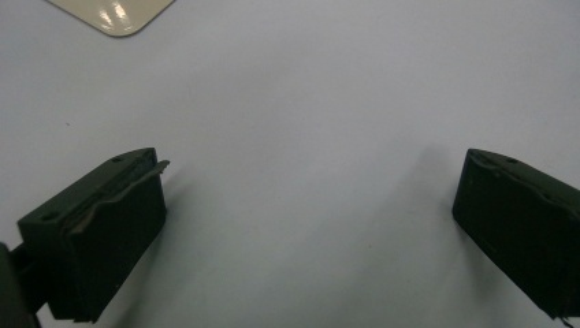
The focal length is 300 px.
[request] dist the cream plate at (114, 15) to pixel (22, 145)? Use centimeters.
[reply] I'd say 6.5 cm.
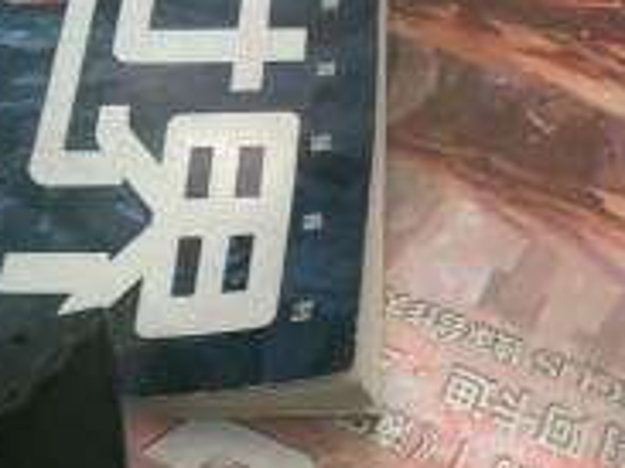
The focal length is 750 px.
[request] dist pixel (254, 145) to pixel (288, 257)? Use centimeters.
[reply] I'd say 2.1 cm.
